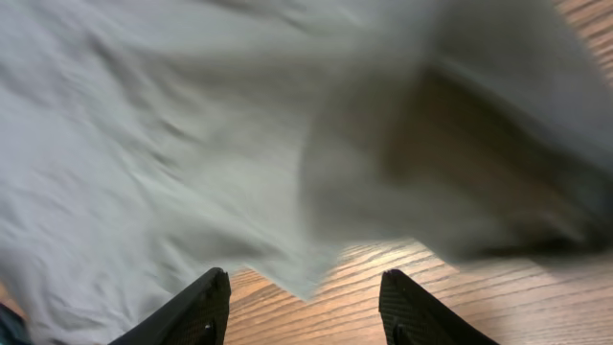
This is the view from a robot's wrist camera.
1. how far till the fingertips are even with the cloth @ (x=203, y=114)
Looking down the gripper's axis, the fingertips are behind the cloth @ (x=203, y=114) by 5.5 inches.
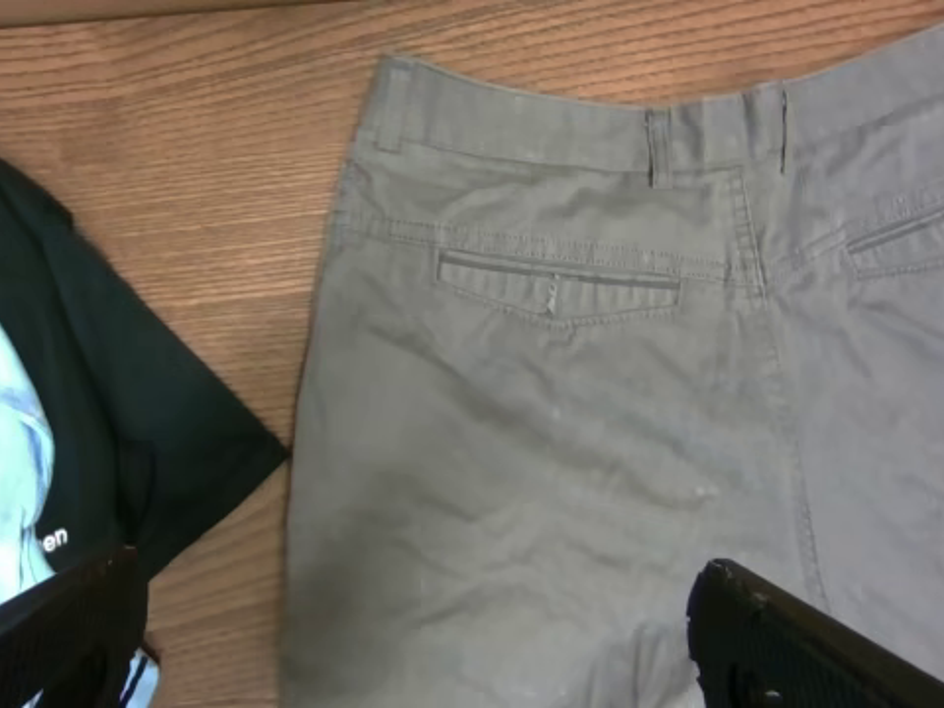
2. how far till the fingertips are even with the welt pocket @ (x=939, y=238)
Looking down the gripper's axis, the fingertips are behind the welt pocket @ (x=939, y=238) by 11.5 inches.
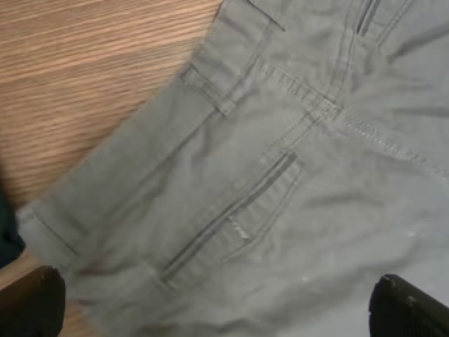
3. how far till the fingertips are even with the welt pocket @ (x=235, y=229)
Looking down the gripper's axis, the fingertips are behind the welt pocket @ (x=235, y=229) by 7.0 inches.
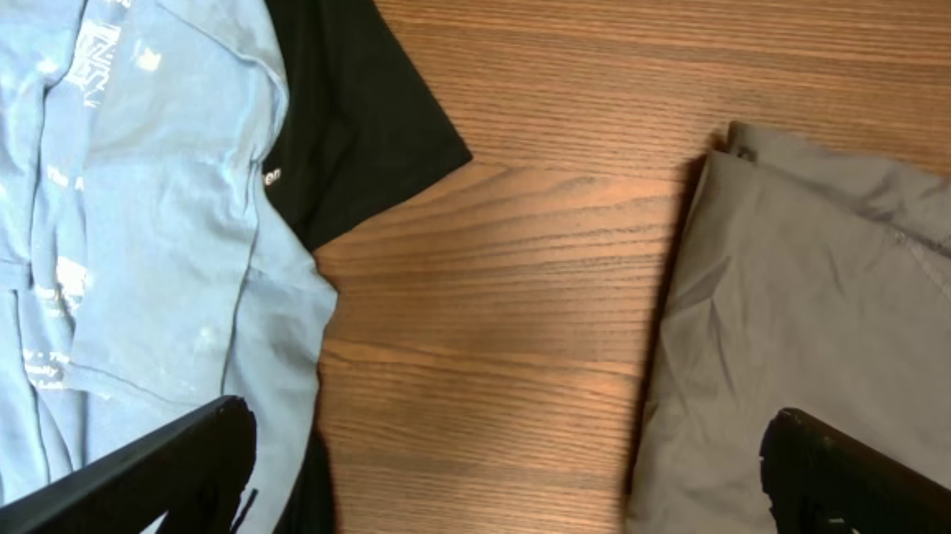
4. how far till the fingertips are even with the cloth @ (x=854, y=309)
Looking down the gripper's axis, the fingertips are behind the cloth @ (x=854, y=309) by 8.1 inches.
